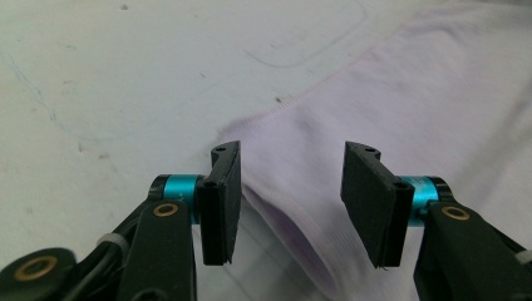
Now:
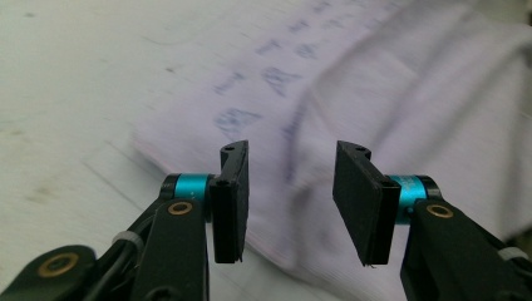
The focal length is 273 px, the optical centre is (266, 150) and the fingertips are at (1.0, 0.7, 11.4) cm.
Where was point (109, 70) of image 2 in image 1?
[208, 89]
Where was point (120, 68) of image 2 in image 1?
[220, 87]
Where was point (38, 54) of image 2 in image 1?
[131, 56]
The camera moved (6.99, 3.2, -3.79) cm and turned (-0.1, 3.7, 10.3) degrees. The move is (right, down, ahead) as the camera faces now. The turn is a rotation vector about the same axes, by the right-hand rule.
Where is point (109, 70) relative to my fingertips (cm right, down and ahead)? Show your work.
Match in image 1: (208, 89)
Lens distortion: small
Without the rotation = (208, 89) rotated by (0.1, -3.7, -10.3) degrees = (179, 101)
Disparity in x = 179 − 109 = 70 px
Pixels from centre = 179 − 266 = -87 px
Depth = (focal length × move right − pixels from centre × move ahead) / disparity = (273 × 6.99 − (-87) × (-3.79)) / 70 = (1908.27 − 329.73) / 70 = 1578.54 / 70 = 22.6 cm
Right of the camera = (x − centre x) × depth / focal length = (109 − 266) × 22.6 / 273 = -13.0 cm
Down from the camera = (y − centre y) × depth / focal length = (70 − 150) × 22.6 / 273 = -6.6 cm
From the fingertips = (right, down, depth) − fingertips = (-13.0, -6.6, 22.6) − (1.0, 0.7, 11.4) = (-14.0, -7.3, 11.2) cm
Between the fingers? no
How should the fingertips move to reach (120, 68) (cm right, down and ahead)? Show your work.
Match in image 1: (220, 87)
Lens distortion: small
Without the rotation = (220, 87) rotated by (0.1, -3.7, -10.3) degrees = (191, 97)
Disparity in x = 191 − 120 = 71 px
Pixels from centre = 191 − 266 = -75 px
Depth = (focal length × move right − pixels from centre × move ahead) / disparity = (273 × 6.99 − (-75) × (-3.79)) / 71 = (1908.27 − 284.25) / 71 = 1624.02 / 71 = 22.9 cm
Right of the camera = (x − centre x) × depth / focal length = (120 − 266) × 22.9 / 273 = -12.2 cm
Down from the camera = (y − centre y) × depth / focal length = (68 − 150) × 22.9 / 273 = -6.9 cm
From the fingertips = (right, down, depth) − fingertips = (-12.2, -6.9, 22.9) − (1.0, 0.7, 11.4) = (-13.2, -7.6, 11.5) cm
Between the fingers? no
